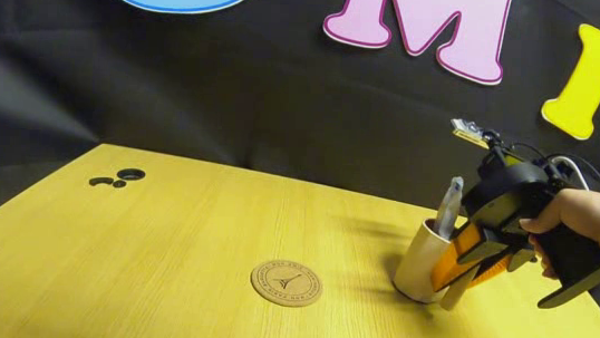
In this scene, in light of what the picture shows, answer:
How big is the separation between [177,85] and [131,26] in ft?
0.532

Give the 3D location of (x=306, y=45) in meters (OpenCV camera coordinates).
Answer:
(0.018, -0.248, 0.600)

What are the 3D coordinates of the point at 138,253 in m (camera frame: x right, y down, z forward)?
(-0.200, 0.118, 0.400)

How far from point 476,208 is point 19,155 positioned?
0.814 metres

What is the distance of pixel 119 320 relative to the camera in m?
0.286

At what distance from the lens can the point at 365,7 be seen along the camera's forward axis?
0.560 m

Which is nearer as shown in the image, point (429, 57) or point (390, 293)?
point (390, 293)

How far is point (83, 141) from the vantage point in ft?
2.244

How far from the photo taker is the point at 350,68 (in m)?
0.626

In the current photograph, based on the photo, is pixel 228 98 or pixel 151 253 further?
pixel 228 98

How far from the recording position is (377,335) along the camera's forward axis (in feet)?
1.183

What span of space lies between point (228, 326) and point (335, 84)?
1.636 feet

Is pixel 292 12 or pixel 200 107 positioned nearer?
pixel 292 12

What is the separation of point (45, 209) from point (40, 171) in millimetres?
289

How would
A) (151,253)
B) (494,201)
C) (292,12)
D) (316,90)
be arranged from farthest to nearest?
(316,90) > (292,12) > (151,253) > (494,201)

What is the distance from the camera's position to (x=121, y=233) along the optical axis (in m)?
0.430

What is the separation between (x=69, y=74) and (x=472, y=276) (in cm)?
77.6

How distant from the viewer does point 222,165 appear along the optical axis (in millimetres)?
757

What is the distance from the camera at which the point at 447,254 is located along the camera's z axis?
39.7cm

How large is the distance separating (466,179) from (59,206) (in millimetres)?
792

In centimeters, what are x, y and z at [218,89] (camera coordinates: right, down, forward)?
(-14.9, -17.4, 65.2)

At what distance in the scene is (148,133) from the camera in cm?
69.9

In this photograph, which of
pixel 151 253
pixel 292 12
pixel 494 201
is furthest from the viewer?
pixel 292 12
